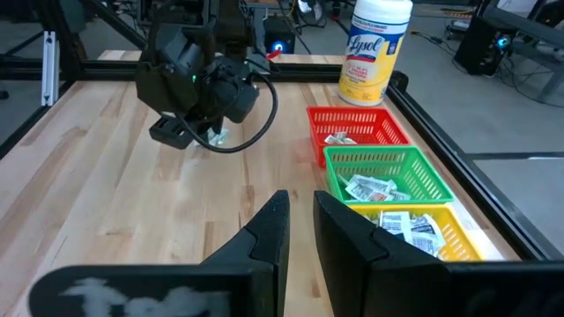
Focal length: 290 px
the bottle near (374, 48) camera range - 56.2 centimetres
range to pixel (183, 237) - 35.9 centimetres
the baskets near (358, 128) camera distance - 54.5 centimetres
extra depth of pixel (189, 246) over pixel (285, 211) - 26.5 centimetres
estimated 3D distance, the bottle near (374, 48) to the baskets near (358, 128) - 16.3 centimetres
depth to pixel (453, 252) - 33.6 centimetres
